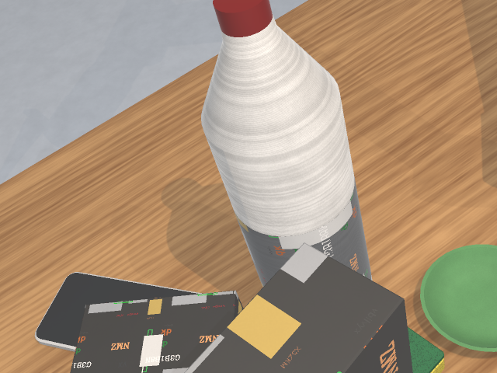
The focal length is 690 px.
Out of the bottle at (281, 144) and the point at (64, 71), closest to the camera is the bottle at (281, 144).
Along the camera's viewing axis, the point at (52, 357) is 62.7 cm out.
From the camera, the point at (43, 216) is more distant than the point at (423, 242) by 13.5 cm.
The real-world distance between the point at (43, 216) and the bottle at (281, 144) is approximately 43.2 cm.
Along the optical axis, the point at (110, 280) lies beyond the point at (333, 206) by 20.9 cm.
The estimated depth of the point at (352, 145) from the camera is 71.7 cm.
